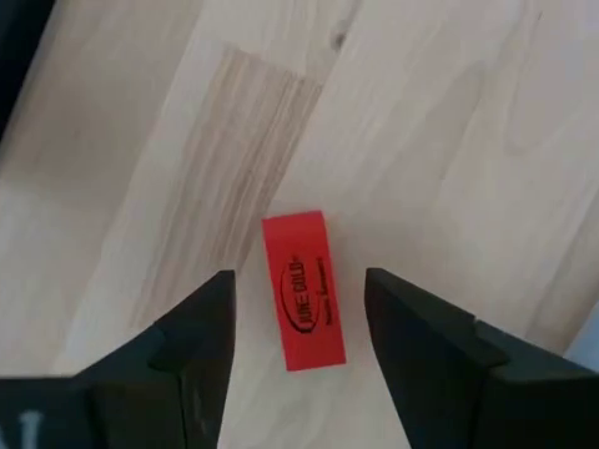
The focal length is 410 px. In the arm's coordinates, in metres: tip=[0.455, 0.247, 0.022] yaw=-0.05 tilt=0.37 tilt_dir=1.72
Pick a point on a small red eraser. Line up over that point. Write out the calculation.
Small red eraser: at (303, 307)
Going straight down, the gripper lands at: (303, 285)
Gap right in the picture ≈ -0.001 m
Gap up in the picture ≈ -0.007 m
Picture right, in the arm's axes = (cos(yaw), sin(yaw)) = (cos(-0.05), sin(-0.05)) = (0.999, -0.050)
Picture up, in the arm's axes = (-sin(yaw), cos(yaw)) = (0.050, 0.999)
Move = gap right × picture right + gap up × picture up = -0.001 × (0.999, -0.050) + (-0.007) × (0.050, 0.999) = (-0.001, -0.007) m
Target = tip + move = (0.455, 0.247) + (-0.001, -0.007) = (0.454, 0.240) m
Length of the move = √((-0.001)² + (-0.007)²) = 0.007 m
Already lined up (within 0.02 m)? 0.007 < 0.02, so yes
